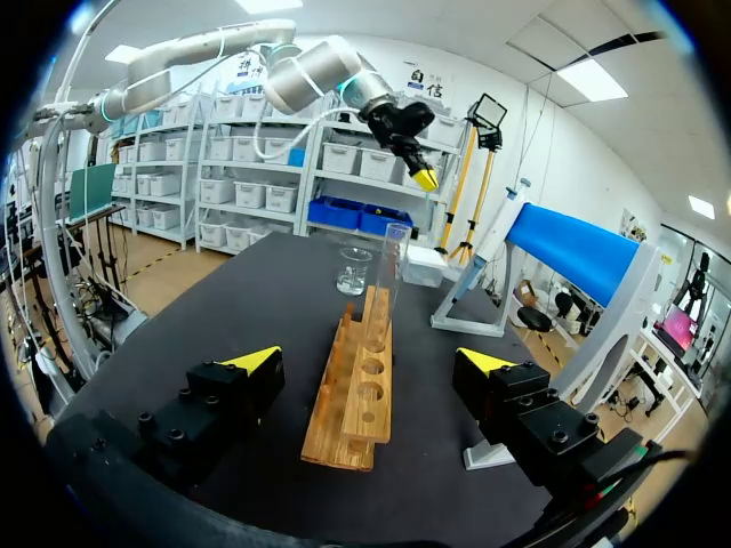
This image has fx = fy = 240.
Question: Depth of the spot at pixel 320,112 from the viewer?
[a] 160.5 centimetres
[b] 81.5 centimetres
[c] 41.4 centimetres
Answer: a

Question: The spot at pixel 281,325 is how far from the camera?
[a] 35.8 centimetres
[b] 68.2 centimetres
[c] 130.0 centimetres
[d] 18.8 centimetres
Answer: a

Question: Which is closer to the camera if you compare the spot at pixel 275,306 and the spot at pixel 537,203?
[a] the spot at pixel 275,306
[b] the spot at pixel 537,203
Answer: a

